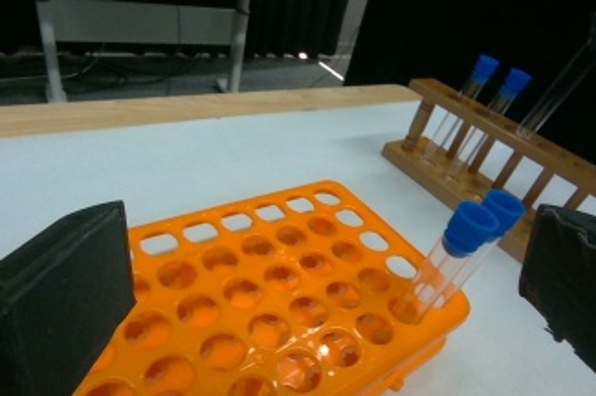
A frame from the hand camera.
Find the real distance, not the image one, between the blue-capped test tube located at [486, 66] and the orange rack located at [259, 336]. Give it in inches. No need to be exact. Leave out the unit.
12

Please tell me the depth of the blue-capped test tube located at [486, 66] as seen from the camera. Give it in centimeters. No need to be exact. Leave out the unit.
33

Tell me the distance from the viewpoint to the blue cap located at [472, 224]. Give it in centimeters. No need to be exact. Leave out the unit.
15

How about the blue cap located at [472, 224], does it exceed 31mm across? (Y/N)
N.

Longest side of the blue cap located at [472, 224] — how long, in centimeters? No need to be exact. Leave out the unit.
2

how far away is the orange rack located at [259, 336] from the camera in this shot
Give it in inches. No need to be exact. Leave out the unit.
7

